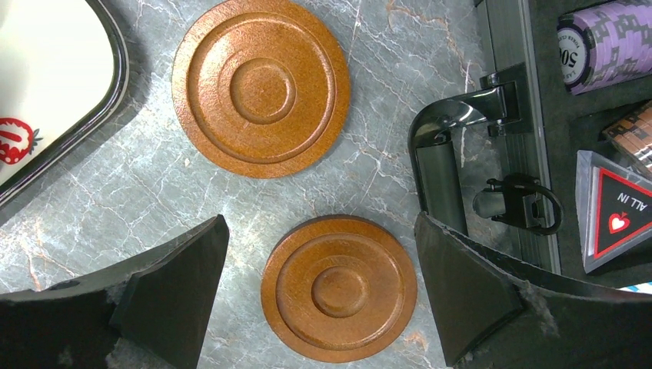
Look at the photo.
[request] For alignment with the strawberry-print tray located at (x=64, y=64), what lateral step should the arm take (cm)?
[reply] left: 16.1cm
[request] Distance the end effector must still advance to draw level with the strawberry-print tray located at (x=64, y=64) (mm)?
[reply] 106mm
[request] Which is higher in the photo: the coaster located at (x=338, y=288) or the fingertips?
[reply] the fingertips
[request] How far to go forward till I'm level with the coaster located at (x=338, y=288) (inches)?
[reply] 0.4in
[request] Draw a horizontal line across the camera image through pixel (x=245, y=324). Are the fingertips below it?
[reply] no
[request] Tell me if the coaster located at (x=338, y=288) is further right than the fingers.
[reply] yes
